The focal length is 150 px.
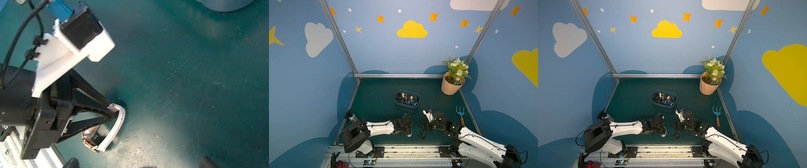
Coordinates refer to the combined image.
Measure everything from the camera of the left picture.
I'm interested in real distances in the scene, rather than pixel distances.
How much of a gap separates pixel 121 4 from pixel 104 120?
8.20 inches

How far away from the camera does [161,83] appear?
8.72 inches

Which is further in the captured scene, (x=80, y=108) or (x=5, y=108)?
(x=80, y=108)

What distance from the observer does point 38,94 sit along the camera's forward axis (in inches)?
5.73

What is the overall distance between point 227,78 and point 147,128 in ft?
0.390

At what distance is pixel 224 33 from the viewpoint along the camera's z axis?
20.5 centimetres

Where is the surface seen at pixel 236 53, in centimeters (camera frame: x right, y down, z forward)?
(13.0, -3.6, 19.3)

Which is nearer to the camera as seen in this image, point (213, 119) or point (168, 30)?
point (213, 119)

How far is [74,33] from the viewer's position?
4.81 inches

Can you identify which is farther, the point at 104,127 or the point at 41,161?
the point at 41,161

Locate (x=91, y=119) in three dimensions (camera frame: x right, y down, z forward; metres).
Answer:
(-0.058, 0.044, 0.205)

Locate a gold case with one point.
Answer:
(89, 141)

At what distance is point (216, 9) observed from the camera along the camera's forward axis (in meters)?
0.199

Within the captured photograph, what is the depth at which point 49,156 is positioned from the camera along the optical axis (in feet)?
0.871

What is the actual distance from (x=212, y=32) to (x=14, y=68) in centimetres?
23.9

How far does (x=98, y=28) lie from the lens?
4.96 inches

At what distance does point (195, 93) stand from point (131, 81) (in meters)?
0.096

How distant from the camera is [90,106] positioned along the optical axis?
0.185m
